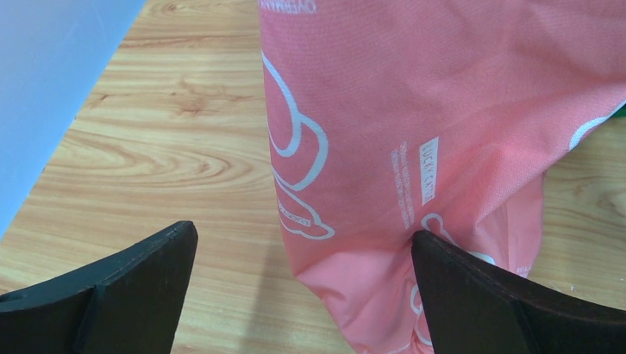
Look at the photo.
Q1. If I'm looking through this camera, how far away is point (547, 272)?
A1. approximately 20.1 centimetres

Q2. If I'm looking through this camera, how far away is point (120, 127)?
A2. approximately 30.6 centimetres

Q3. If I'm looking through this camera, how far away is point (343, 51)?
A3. approximately 7.5 centimetres

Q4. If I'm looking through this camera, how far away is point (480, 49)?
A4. approximately 8.8 centimetres

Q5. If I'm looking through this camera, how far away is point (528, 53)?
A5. approximately 9.0 centimetres

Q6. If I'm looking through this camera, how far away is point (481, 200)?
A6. approximately 11.7 centimetres

